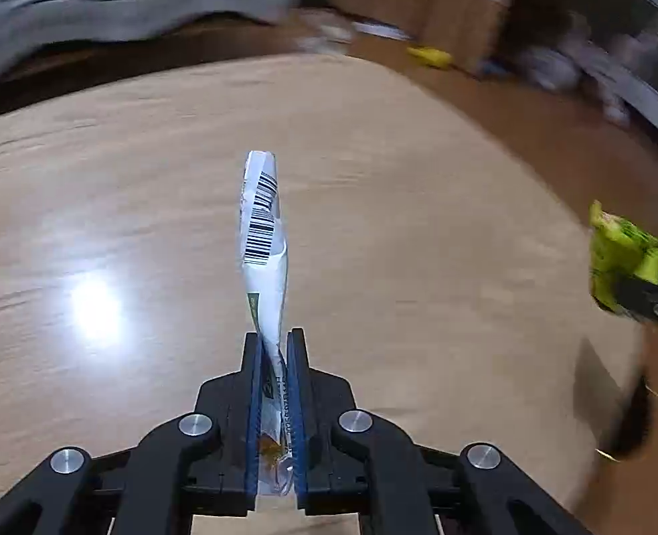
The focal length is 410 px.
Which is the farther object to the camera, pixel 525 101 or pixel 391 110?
pixel 525 101

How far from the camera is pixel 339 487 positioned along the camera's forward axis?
0.221ft

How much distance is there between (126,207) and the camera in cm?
26.6

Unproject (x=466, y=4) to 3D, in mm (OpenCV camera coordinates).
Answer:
(692, -1196, 1565)

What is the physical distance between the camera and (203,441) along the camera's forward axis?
7.2 cm

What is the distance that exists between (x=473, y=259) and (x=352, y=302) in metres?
0.119

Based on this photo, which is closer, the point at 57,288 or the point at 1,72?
the point at 57,288

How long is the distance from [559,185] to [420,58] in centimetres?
86.7

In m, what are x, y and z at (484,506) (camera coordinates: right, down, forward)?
(0.027, 0.040, 0.057)

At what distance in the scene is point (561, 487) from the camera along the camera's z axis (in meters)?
0.215

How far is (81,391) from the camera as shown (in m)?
0.184

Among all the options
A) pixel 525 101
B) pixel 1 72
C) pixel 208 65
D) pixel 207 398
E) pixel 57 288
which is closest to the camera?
pixel 207 398

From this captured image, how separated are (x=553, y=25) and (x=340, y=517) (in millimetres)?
2704

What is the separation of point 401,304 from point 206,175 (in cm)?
17.6

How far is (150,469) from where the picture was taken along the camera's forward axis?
2.40 inches

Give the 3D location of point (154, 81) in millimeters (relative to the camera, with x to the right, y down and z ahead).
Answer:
(-179, -196, 373)

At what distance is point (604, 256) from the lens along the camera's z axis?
19.6 centimetres

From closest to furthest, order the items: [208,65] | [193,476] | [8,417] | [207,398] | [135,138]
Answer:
[193,476] → [207,398] → [8,417] → [135,138] → [208,65]

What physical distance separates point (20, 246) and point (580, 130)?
233.2cm

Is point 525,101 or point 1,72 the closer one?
point 1,72

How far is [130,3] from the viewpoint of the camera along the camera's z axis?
0.653m

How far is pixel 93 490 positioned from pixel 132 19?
0.922 m

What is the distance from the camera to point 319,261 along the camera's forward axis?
0.916 ft
